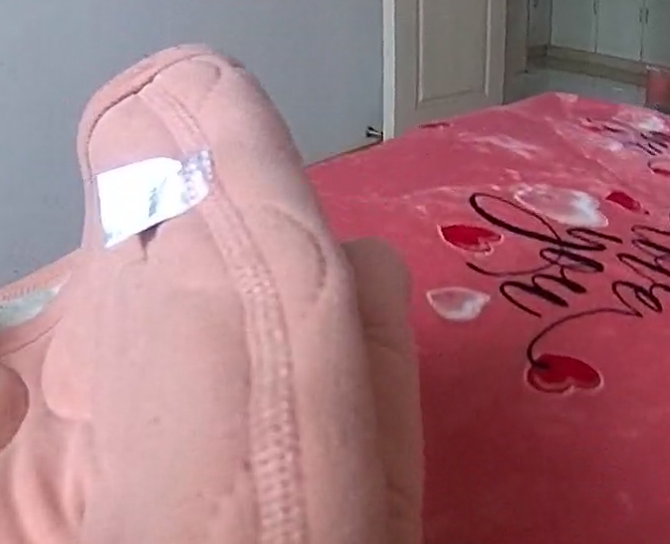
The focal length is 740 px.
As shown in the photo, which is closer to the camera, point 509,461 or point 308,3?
point 509,461

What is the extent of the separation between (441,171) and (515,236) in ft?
0.551

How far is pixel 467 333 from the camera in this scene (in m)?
0.444

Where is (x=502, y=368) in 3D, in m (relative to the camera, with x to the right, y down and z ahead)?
(0.095, 0.052, 0.410)

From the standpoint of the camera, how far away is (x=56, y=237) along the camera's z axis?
142.2 cm

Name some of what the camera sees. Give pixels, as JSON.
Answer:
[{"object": "white care label", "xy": [150, 195]}]

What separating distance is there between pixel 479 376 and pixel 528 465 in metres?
0.077

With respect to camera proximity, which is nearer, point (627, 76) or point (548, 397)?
point (548, 397)

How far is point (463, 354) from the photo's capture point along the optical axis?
42.1 cm

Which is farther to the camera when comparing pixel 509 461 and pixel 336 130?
pixel 336 130

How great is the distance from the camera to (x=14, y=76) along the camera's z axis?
1261mm

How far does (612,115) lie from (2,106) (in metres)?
1.050

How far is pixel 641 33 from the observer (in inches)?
185.45

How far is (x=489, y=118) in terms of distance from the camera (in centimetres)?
98.3

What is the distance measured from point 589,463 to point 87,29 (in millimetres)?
1322

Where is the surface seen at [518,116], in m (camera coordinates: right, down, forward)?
(0.259, -0.223, 1.016)

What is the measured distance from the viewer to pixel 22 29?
4.095ft

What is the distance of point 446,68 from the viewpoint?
2.359 meters
